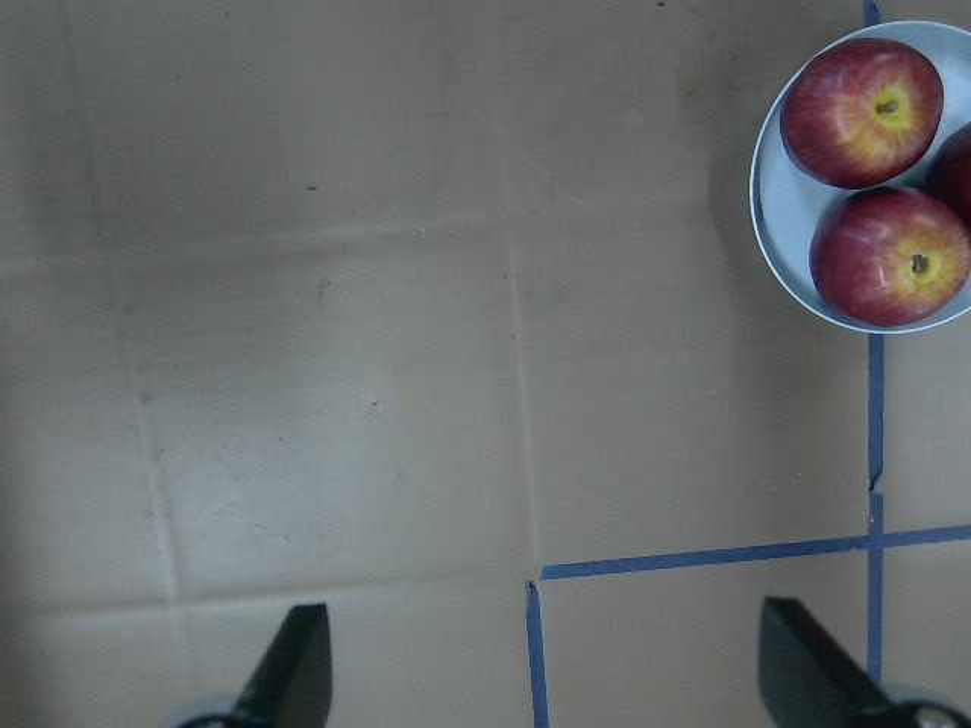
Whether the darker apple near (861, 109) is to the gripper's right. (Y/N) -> Y.
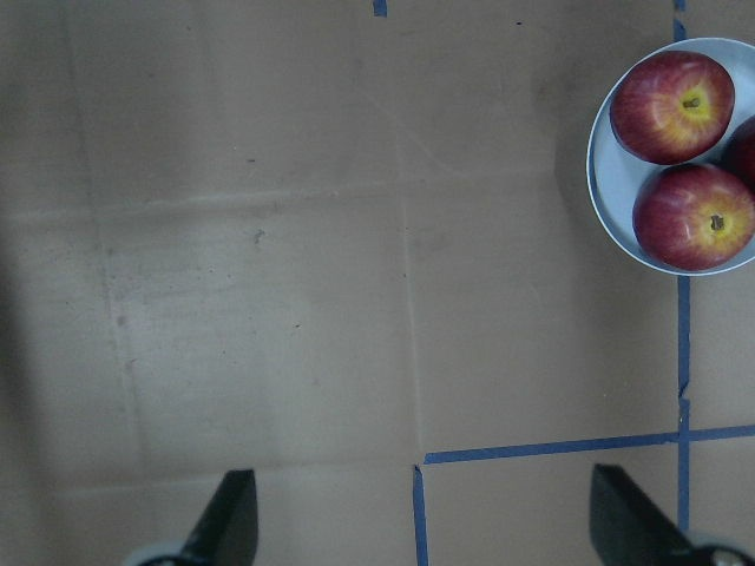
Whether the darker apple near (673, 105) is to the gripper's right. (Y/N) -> Y.
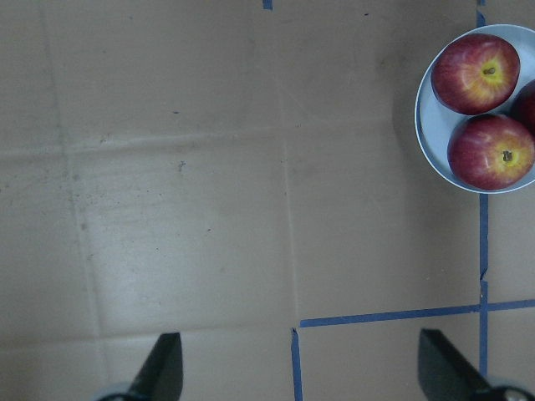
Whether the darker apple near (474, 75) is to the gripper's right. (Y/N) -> Y.
